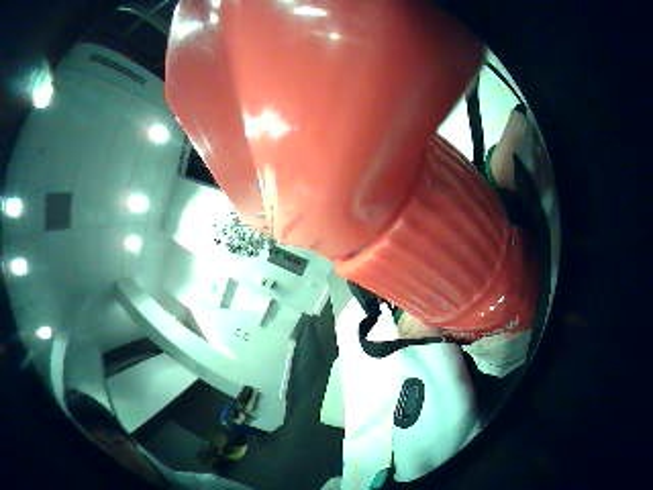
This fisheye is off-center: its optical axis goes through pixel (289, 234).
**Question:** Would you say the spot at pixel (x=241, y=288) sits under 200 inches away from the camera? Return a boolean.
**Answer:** True

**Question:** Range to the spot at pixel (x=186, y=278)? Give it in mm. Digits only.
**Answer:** 2705

